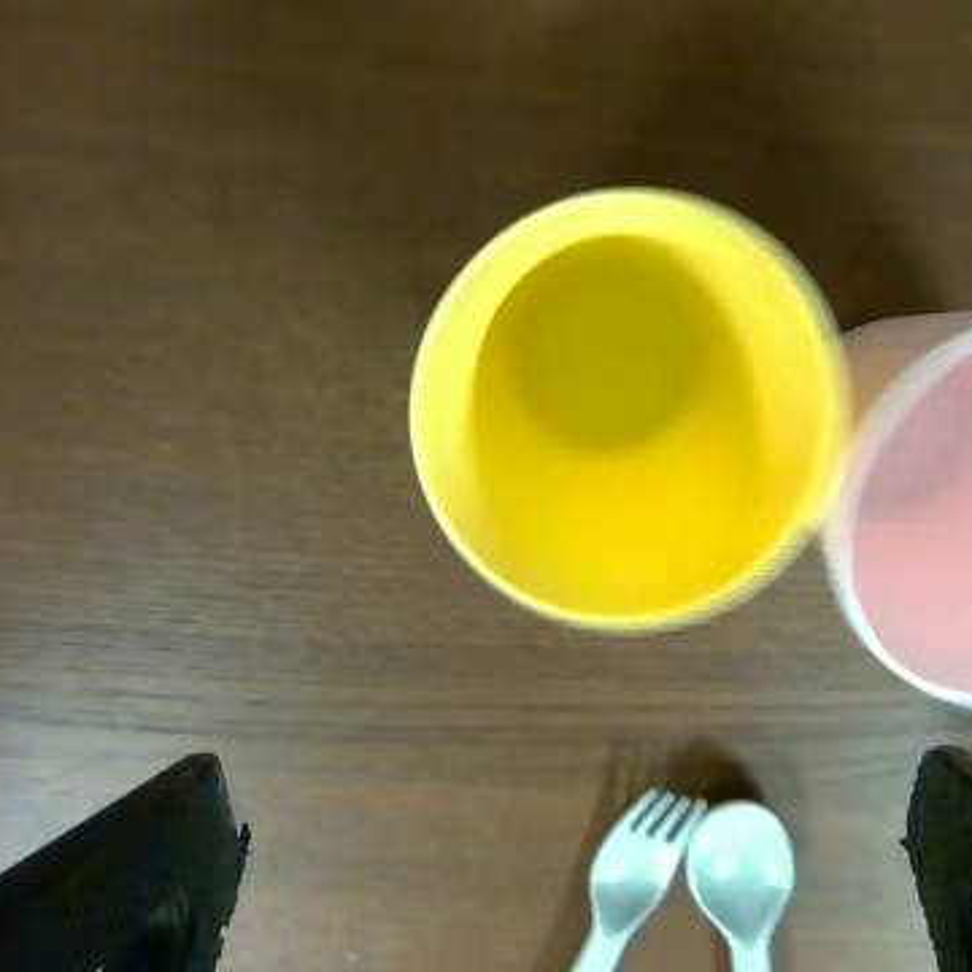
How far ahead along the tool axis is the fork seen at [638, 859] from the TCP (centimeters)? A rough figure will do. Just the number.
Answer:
13
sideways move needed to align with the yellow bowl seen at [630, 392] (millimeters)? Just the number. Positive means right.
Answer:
13
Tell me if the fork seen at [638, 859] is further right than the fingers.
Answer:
Yes
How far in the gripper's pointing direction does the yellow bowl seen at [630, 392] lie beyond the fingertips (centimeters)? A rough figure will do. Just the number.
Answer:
15
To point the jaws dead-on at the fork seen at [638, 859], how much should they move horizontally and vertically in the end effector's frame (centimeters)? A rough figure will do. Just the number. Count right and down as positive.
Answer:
(2, 15)
